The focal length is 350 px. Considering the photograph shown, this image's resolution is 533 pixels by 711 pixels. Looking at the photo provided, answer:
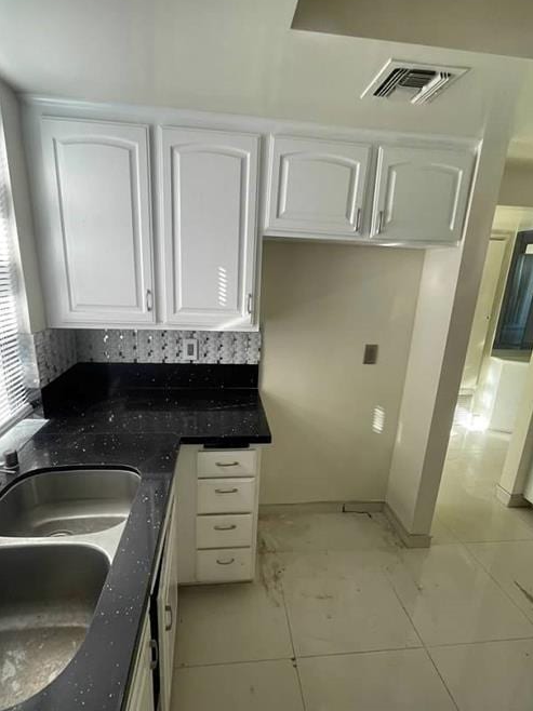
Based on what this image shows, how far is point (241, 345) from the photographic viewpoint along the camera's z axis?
209cm

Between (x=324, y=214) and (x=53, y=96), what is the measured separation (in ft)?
3.99

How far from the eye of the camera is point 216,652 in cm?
153

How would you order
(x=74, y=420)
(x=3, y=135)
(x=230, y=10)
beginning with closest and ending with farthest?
(x=230, y=10), (x=3, y=135), (x=74, y=420)

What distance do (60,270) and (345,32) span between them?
4.55 feet

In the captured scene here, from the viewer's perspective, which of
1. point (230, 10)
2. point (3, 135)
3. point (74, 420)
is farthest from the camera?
point (74, 420)

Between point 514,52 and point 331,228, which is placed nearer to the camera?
point 514,52

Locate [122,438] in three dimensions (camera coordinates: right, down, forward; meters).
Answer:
(-0.63, 0.37, 1.52)

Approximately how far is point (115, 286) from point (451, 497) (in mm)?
2829

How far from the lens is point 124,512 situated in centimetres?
133

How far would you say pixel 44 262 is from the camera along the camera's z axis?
1.57 m

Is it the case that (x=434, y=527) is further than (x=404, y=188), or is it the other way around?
(x=434, y=527)

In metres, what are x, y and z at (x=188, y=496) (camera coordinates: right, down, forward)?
(-0.37, 0.68, 1.65)

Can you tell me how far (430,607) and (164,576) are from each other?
1.50 metres

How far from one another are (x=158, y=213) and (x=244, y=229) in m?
0.39

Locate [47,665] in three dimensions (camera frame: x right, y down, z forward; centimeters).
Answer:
(-54, 77, 83)

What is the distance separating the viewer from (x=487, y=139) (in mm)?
1680

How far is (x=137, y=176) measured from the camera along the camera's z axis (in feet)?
5.03

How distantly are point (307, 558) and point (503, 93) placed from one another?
2370mm

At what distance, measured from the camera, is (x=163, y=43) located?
107cm

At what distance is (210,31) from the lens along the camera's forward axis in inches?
39.7

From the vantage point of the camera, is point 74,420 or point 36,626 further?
point 74,420

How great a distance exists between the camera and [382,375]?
91.5 inches
